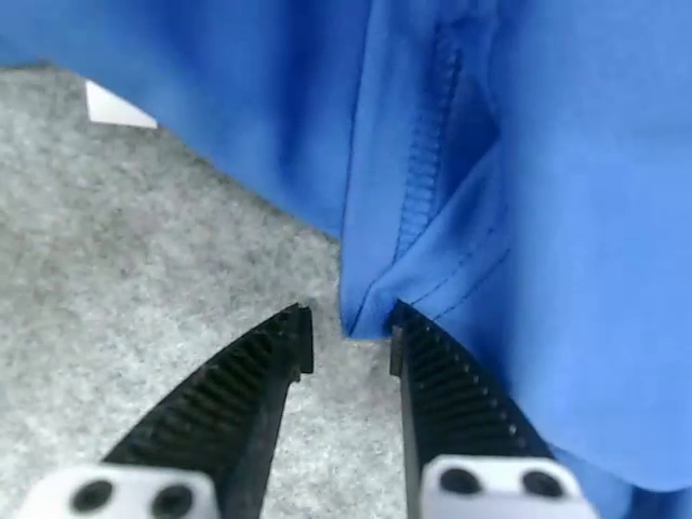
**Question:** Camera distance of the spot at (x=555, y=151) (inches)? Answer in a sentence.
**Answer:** Relative to the camera, the spot at (x=555, y=151) sits at a depth of 4 in.

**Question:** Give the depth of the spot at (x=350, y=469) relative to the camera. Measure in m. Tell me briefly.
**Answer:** The depth of the spot at (x=350, y=469) is 0.16 m.

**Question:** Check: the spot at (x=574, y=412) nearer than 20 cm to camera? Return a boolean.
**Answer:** true

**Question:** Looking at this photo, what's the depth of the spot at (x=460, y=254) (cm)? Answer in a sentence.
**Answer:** In this image, the depth of the spot at (x=460, y=254) is roughly 13 cm.

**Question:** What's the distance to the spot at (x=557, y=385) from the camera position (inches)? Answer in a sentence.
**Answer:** Looking through the camera, the spot at (x=557, y=385) is about 4 in away.

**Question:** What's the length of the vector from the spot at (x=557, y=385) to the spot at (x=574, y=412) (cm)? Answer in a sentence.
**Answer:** The vector from the spot at (x=557, y=385) to the spot at (x=574, y=412) has a length of 1 cm.

